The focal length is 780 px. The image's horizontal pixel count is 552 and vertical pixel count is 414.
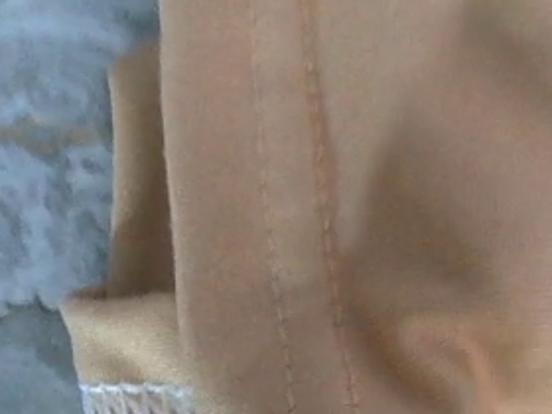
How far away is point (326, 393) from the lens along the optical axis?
0.281 ft

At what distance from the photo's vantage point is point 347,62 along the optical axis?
99mm

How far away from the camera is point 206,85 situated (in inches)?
3.67

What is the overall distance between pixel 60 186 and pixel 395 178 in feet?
0.14

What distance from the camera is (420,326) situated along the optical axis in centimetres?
9.6

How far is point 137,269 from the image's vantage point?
0.10m

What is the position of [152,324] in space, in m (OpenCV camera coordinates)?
(-0.015, 0.014, 0.095)

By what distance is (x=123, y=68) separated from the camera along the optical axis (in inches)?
4.00

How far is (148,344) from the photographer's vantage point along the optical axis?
95mm

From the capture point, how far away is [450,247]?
100 mm

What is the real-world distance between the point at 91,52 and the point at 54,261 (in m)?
0.03

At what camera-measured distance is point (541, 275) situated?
0.327 ft

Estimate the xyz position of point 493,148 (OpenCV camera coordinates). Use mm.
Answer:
(29, -8, 101)

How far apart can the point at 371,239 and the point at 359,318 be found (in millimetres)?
10

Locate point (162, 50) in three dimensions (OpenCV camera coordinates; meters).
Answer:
(-0.013, -0.018, 0.094)

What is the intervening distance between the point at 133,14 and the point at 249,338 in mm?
45
